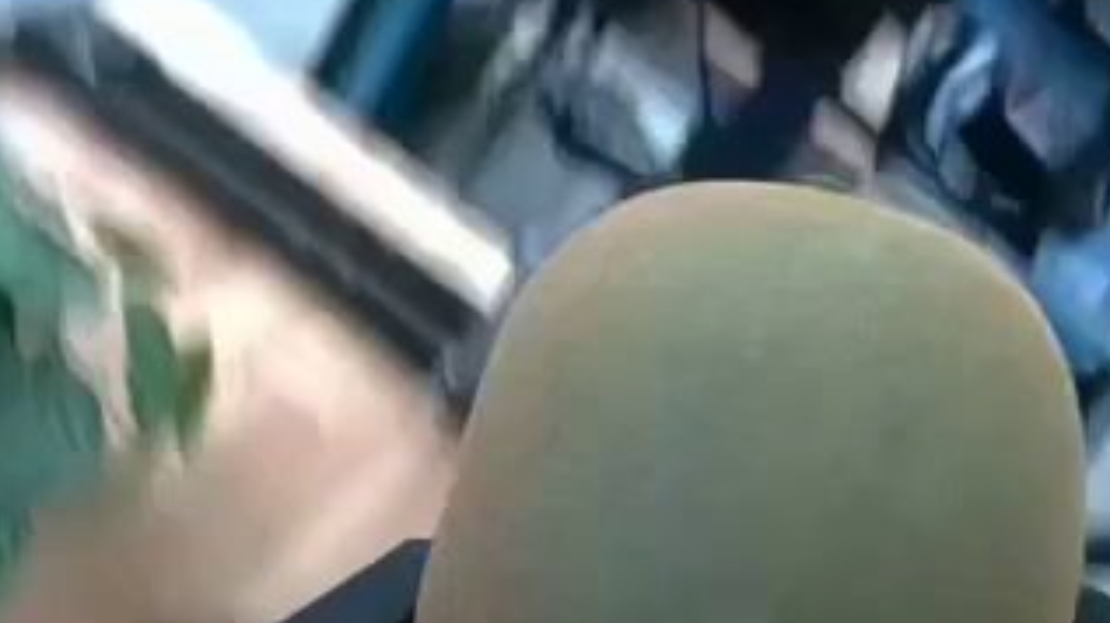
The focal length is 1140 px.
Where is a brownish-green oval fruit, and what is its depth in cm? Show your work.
Location: (751, 586)
Edges: (421, 612), (1069, 612)
Span in pixels = 1069 - 421 = 648 px
Actual span ≈ 4.7 cm
Distance = focal length × actual span / span in pixels = 1140 × 4.7 / 648 = 8.3 cm
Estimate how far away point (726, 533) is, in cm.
7.6
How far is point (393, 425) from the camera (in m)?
0.623
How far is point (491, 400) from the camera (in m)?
0.086
